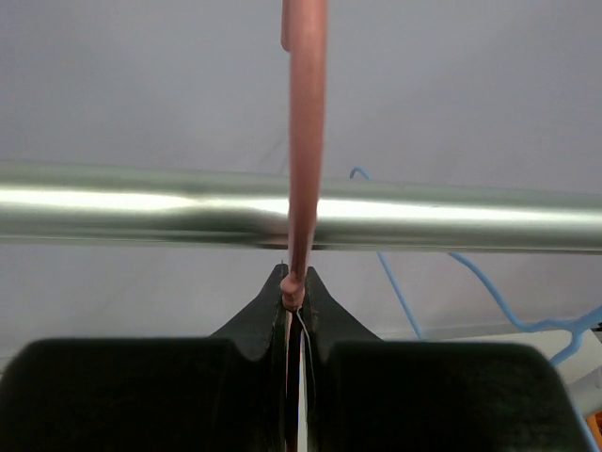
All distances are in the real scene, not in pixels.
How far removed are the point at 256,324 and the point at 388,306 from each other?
0.53 meters

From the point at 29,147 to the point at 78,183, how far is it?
281mm

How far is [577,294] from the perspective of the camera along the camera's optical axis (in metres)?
0.68

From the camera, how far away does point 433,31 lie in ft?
0.93

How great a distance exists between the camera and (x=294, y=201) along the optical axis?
0.270ft

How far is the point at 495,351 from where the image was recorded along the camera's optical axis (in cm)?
3.4

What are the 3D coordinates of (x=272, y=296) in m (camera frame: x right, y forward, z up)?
(-0.009, 0.107, -0.019)

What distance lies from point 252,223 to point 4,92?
0.29 meters

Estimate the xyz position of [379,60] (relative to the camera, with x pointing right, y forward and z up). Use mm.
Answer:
(62, 294, 136)

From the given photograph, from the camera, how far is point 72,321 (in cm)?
48.4

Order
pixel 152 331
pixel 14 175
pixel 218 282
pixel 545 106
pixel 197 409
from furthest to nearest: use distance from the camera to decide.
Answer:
pixel 152 331
pixel 218 282
pixel 545 106
pixel 14 175
pixel 197 409

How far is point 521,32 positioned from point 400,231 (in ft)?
0.98

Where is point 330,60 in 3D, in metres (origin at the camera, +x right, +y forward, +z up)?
(0.022, 0.287, 0.133)

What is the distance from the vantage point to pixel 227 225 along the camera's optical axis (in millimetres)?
91

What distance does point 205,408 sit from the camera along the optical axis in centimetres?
3.1

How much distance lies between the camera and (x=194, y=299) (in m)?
0.49

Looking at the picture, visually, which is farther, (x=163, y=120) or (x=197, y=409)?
(x=163, y=120)

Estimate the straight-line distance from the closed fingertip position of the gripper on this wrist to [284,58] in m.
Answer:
0.20

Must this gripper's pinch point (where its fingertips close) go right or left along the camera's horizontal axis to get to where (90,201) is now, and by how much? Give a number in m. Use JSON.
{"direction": "left", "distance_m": 0.047}

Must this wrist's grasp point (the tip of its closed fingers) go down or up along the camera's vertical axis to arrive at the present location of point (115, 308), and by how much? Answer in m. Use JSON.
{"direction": "down", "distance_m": 0.084}

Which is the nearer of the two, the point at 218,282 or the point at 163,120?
the point at 163,120

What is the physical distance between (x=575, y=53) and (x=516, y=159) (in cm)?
11.3

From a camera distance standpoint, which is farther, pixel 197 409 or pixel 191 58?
pixel 191 58

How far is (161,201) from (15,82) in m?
0.27

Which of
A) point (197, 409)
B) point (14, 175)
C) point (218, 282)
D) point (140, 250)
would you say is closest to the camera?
point (197, 409)

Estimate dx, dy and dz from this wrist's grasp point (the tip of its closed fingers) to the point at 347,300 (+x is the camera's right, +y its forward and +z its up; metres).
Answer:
(0.070, 0.403, -0.088)

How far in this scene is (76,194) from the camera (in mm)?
83
